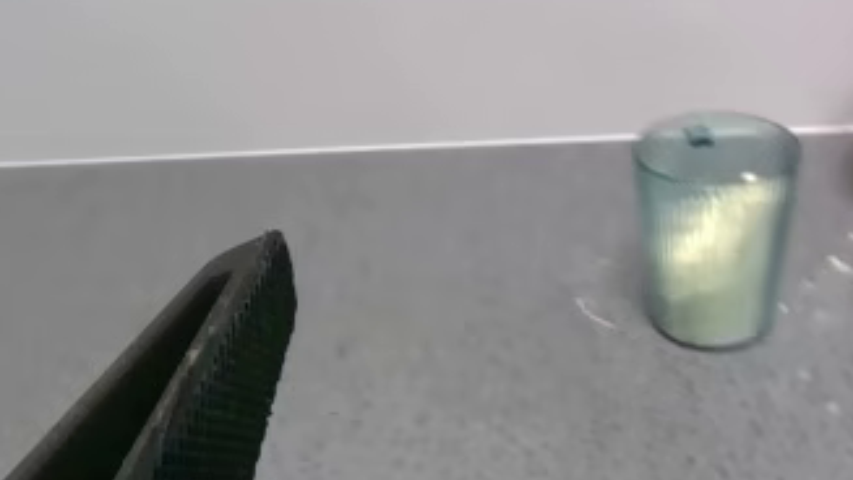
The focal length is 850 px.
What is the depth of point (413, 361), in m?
0.49
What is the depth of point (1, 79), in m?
0.75
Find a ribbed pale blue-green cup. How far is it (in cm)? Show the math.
Position in the image: (713, 157)
Edges: (717, 113), (717, 348)
Apparent size = 348 - 113 = 235 px
Actual size: about 13.2 cm
Distance = focal length * actual size / apparent size = 850 * 13.2 / 235 = 47.7 cm
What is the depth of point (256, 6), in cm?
68.9
